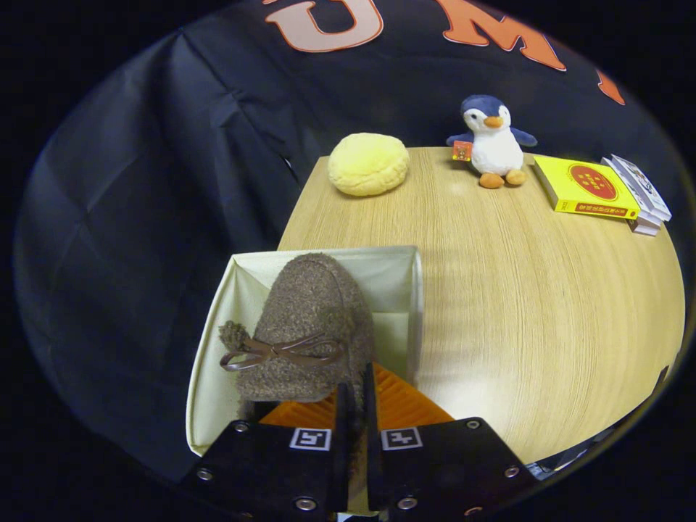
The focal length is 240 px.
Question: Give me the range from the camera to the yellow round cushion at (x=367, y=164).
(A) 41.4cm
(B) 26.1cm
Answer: (A)

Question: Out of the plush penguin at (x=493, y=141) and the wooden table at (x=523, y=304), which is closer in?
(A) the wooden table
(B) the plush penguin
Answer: (A)

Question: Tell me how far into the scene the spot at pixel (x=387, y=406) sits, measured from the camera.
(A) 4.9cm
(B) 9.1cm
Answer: (B)

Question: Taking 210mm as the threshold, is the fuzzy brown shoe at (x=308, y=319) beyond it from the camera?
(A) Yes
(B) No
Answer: (B)

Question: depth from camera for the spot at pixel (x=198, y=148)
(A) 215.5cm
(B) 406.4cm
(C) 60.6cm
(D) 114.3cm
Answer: (C)

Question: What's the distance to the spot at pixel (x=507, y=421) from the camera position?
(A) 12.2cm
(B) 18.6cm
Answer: (B)

